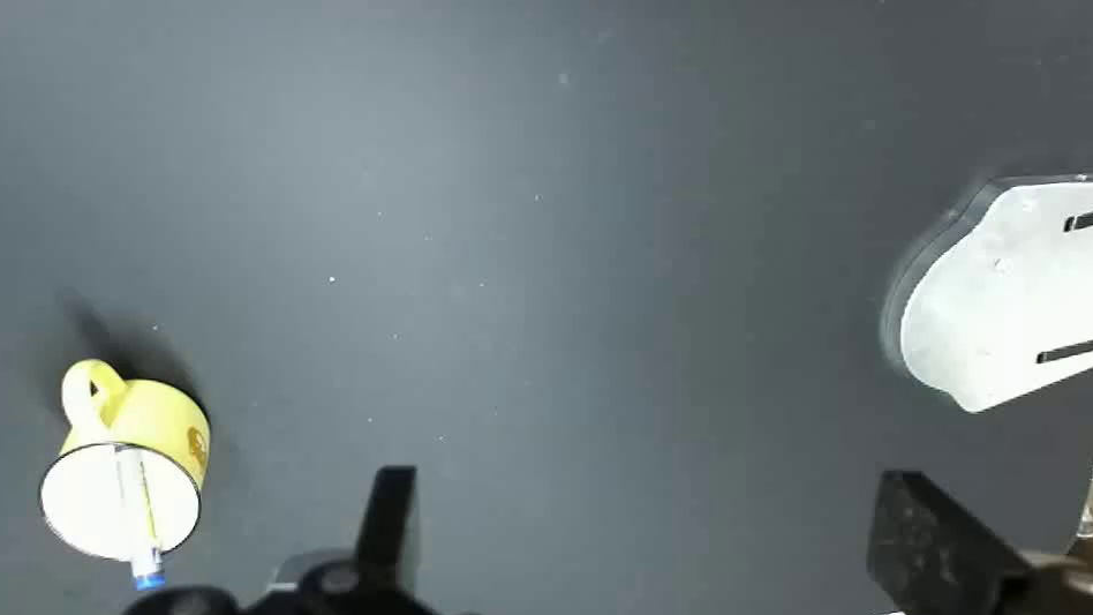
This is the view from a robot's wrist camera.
Distance of the yellow cup located at column 155, row 426 from the lens? Round it. Reply in plain English. Answer: The yellow cup located at column 155, row 426 sits about 21 inches away.
real length of the yellow cup located at column 155, row 426? Round it. Reply in plain English. Answer: Around 5 inches long.
Can you measure the yellow cup located at column 155, row 426 to the marker located at column 138, row 512? Round it. Reply in plain English. Answer: roughly 2 inches
